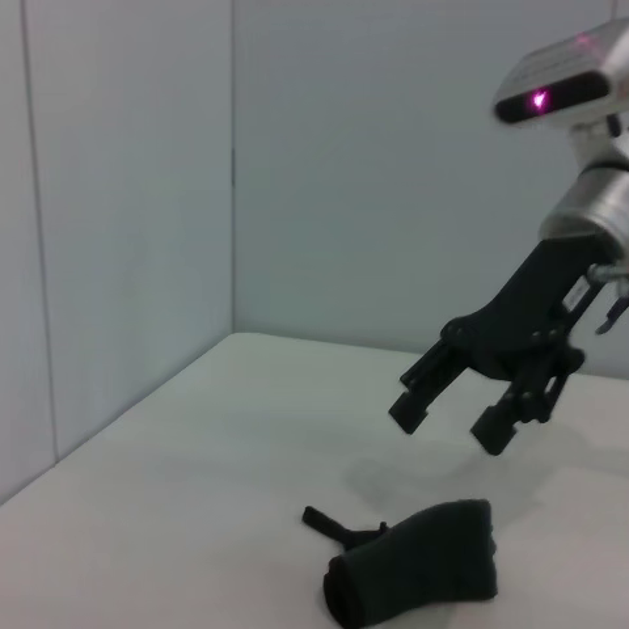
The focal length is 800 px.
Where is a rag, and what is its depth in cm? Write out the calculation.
Position in the image: (417, 577)
Edge pixels: (328, 568), (492, 560)
Size in pixels = √((492 − 328)² + (568 − 560)²) = 164 px
True size ≈ 10.6 cm
Depth = focal length × true size / size in pixels = 800 × 10.6 / 164 = 51.7 cm
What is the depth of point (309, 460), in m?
0.680
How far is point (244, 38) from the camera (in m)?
0.906
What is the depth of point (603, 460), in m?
0.693
